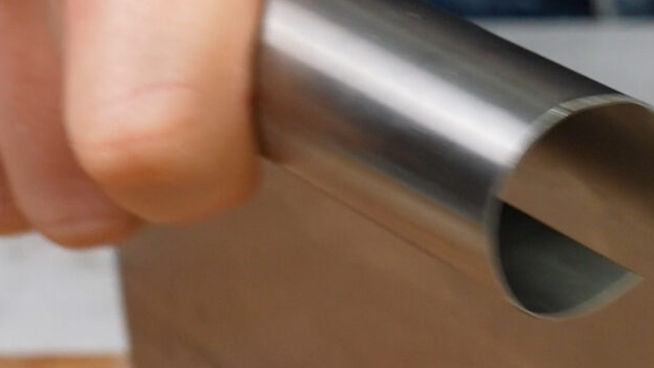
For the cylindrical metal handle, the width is 1 in.
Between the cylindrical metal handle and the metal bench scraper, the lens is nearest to the cylindrical metal handle.
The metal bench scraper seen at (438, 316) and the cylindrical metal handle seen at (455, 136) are 3 in apart.
